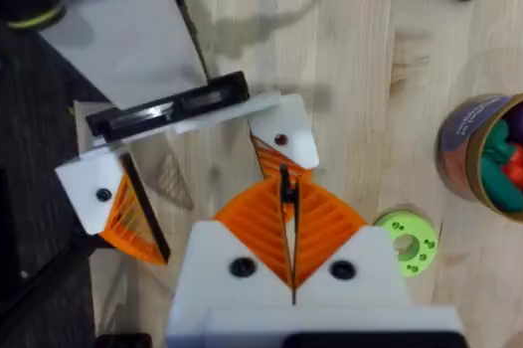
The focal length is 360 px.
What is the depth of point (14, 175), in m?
1.265
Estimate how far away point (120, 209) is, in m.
0.262
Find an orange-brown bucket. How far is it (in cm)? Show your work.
Location: (470, 122)
Edges: (517, 94), (517, 221)
Size in the image = 221 - 94 = 127 px
True size ≈ 13.7 cm
Distance from the camera = focal length * true size / size in the image = 360 * 13.7 / 127 = 38.8 cm
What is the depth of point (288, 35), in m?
0.408
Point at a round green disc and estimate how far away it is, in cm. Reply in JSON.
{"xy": [404, 224], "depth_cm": 45.4}
